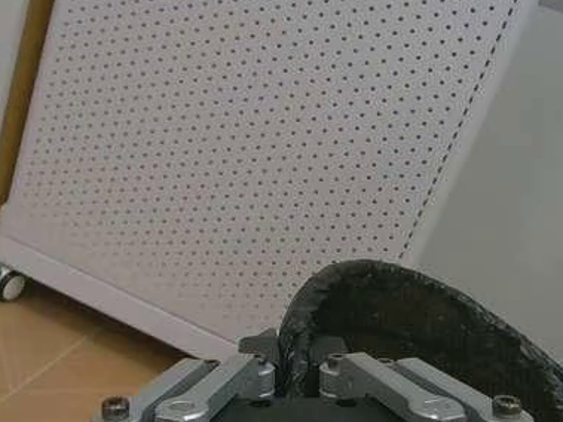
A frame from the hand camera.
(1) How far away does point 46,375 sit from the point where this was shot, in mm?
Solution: 731
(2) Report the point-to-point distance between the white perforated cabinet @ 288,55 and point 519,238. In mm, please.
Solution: 677
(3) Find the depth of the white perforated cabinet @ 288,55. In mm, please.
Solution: 680
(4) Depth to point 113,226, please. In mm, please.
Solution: 776
